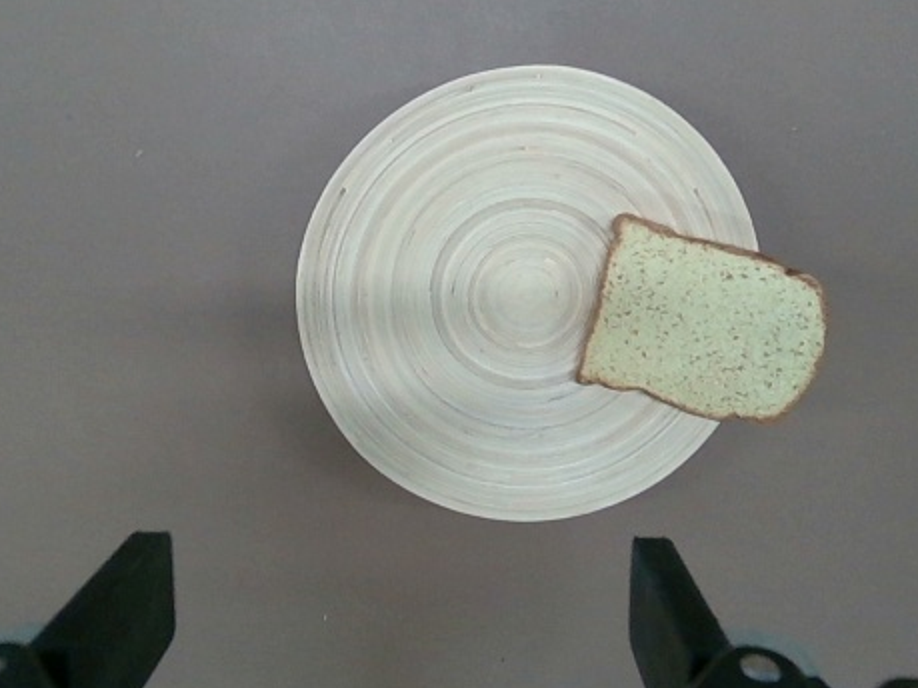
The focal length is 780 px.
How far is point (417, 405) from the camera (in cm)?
52.6
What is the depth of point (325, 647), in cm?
57.4
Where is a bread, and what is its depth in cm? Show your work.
Position in the image: (705, 347)
Opposite edges: (599, 298), (820, 361)
Apparent size = √((820 − 599)² + (361 − 298)²) = 230 px
True size ≈ 14.0 cm
Distance = focal length × true size / apparent size = 780 × 14.0 / 230 = 47.5 cm
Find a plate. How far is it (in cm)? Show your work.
Position in the image: (469, 311)
Opposite edges: (469, 515), (568, 69)
Apparent size = √((568 − 469)² + (515 − 69)²) = 457 px
True size ≈ 30.2 cm
Distance = focal length × true size / apparent size = 780 × 30.2 / 457 = 51.5 cm
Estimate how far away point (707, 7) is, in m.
0.502
